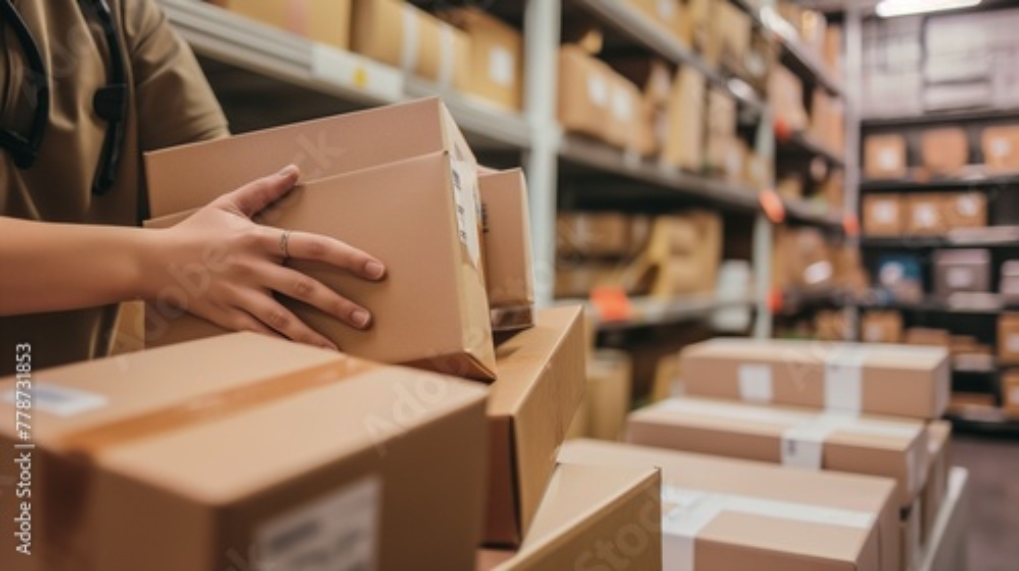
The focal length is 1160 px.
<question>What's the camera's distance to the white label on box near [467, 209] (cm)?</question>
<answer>100.4</answer>
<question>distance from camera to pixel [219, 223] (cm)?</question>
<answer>96.8</answer>
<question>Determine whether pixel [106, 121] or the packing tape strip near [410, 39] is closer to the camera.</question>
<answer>pixel [106, 121]</answer>
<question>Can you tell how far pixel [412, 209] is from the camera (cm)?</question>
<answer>93.9</answer>
